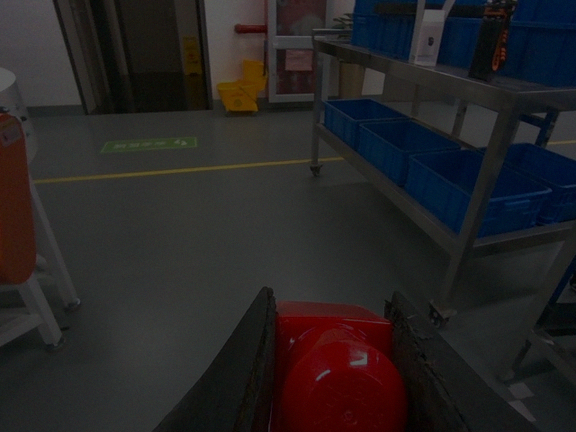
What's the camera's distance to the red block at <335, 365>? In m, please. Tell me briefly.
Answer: Roughly 0.07m.
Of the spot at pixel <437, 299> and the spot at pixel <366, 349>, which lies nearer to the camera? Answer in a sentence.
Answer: It's the spot at pixel <366, 349>.
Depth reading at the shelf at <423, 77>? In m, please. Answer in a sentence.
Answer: I'd say 1.31m.
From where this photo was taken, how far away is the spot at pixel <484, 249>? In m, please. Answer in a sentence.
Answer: I'd estimate 1.25m.
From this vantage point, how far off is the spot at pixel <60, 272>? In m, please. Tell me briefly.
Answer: Around 1.37m.
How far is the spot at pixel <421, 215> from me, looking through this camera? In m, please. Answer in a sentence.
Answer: The spot at pixel <421, 215> sits about 1.42m away.
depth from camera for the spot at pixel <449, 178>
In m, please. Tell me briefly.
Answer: About 1.67m from the camera.
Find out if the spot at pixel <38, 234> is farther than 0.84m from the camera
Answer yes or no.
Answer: yes
